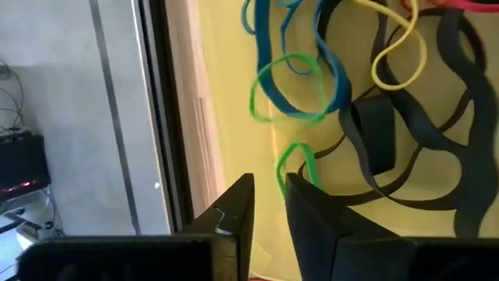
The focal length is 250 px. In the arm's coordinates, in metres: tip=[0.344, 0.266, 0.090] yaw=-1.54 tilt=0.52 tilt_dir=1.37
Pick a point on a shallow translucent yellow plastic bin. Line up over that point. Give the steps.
Shallow translucent yellow plastic bin: pixel (255, 141)
Going straight down, the gripper lands at: (324, 143)
Offset right in the picture ≈ -0.053 m
Offset up in the picture ≈ -0.003 m
Picture right, in the arm's axes = (cos(yaw), sin(yaw)) = (cos(-1.54), sin(-1.54)) = (0.031, -1.000)
Picture up, in the arm's axes = (-sin(yaw), cos(yaw)) = (1.000, 0.031)
Move = offset right · picture right + offset up · picture up = -0.053 · (0.031, -1.000) + (-0.003) · (1.000, 0.031) = (-0.005, 0.053) m
New position = tip + move = (0.344, 0.266) + (-0.005, 0.053) = (0.339, 0.319) m
Distance to move = √((-0.005)² + 0.053²) = 0.053 m
Lined up already (within 0.02 m)? 0.053 ≥ 0.02, so no
